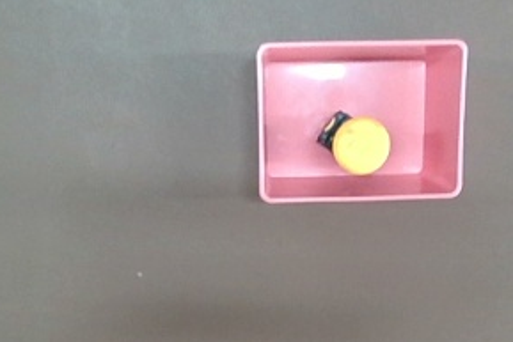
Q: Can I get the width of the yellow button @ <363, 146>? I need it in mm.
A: 39 millimeters or so.
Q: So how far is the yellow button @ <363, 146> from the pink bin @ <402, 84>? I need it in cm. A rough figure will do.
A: ~10 centimeters
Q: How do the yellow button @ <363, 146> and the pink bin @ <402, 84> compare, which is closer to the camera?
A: The yellow button is nearer.
